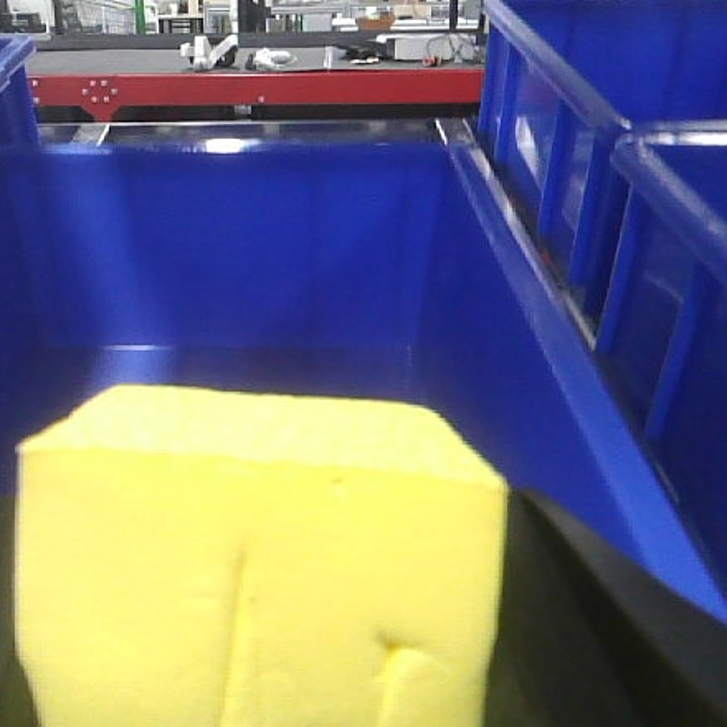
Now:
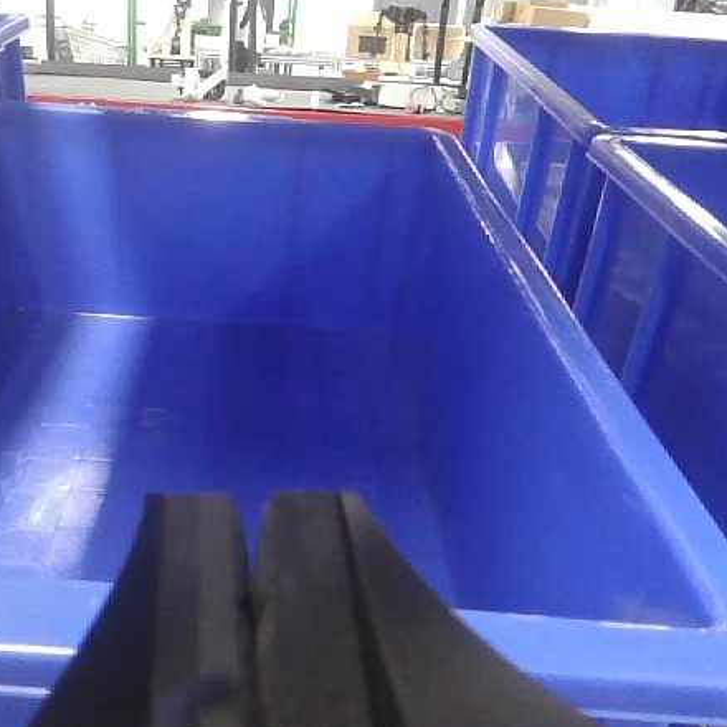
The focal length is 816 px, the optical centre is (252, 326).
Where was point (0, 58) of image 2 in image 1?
[7, 92]
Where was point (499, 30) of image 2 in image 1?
[514, 2]
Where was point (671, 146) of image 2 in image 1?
[698, 146]
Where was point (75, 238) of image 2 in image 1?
[94, 274]
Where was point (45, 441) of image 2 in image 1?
hidden
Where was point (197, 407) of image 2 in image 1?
hidden
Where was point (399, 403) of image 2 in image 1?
hidden
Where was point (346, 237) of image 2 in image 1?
[365, 255]
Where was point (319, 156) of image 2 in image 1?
[333, 178]
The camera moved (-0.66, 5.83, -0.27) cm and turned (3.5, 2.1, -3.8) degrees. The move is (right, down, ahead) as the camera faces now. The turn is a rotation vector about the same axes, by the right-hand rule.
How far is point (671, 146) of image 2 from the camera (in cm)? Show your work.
Same point in image 1: (698, 146)
Lens distortion: small
Corrected for the turn = (698, 146) rotated by (-3.5, -2.1, 3.8) degrees = (665, 228)
Disparity in y = 228 - 146 = 82 px
Pixels from centre = 228 - 326 = -98 px
Depth = (focal length * move down - pixels from centre * move ahead) / disparity = (816 * 5.83 - (-98) * (-0.27)) / 82 = (4757.28 - 26.46) / 82 = 4730.82 / 82 = 57.7 cm
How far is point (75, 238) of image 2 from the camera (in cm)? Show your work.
Same point in image 1: (94, 274)
Lens distortion: small
Corrected for the turn = (94, 274) rotated by (-3.5, -2.1, 3.8) degrees = (65, 312)
Disparity in y = 312 - 238 = 74 px
Pixels from centre = 312 - 326 = -14 px
Depth = (focal length * move down - pixels from centre * move ahead) / disparity = (816 * 5.83 - (-14) * (-0.27)) / 74 = (4757.28 - 3.78) / 74 = 4753.5 / 74 = 64.2 cm
